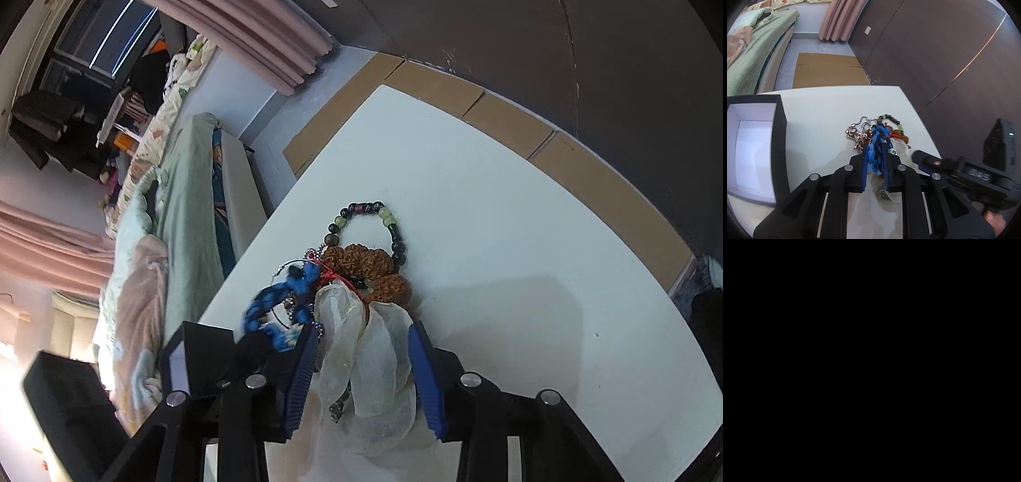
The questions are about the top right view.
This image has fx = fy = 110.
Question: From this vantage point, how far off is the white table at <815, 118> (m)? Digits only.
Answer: 0.163

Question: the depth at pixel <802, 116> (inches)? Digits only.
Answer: 6.0

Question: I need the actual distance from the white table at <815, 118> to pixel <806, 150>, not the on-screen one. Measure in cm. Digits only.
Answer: 5.4

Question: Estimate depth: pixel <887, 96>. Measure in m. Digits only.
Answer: 0.271

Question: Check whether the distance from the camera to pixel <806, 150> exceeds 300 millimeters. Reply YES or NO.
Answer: NO

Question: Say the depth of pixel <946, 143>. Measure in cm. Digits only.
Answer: 53.0

